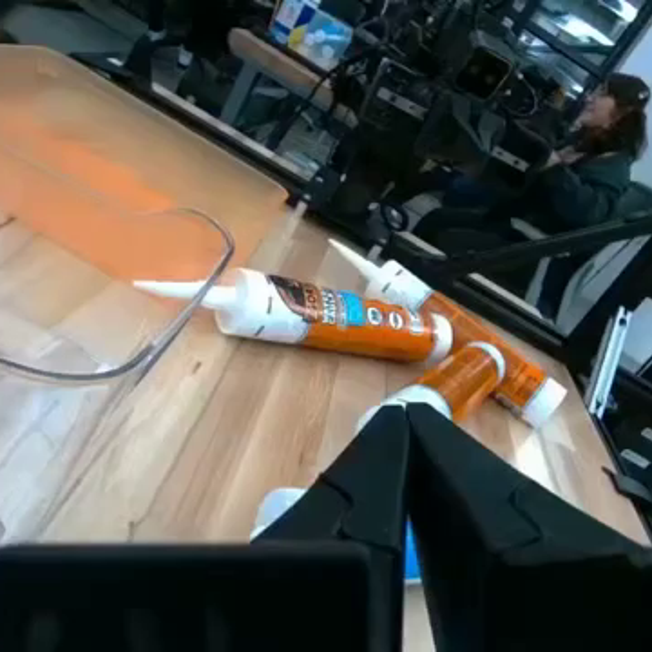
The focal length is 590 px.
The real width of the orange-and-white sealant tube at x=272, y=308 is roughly 2 inches.
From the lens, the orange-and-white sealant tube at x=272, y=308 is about 17 inches away.
